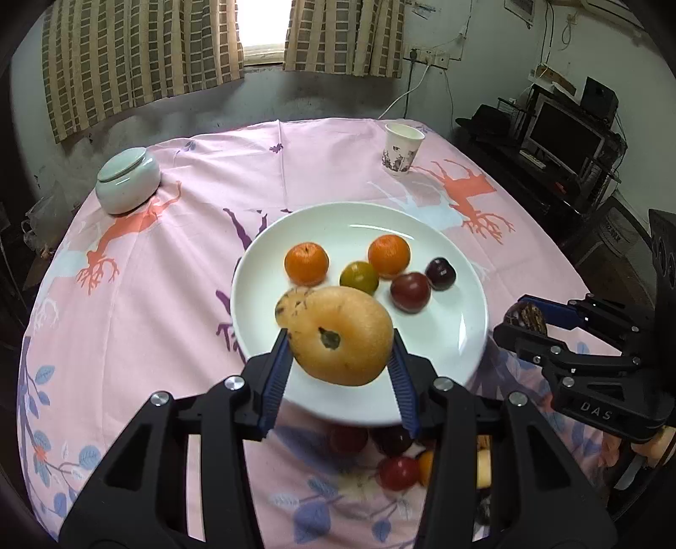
In camera coordinates, the paper cup has a depth of 38.5 cm.
The large yellow fruit at x=341, y=332 measures 4.3 cm across.
Out of the large yellow fruit at x=341, y=332 and the white oval plate, closest to the camera is the large yellow fruit.
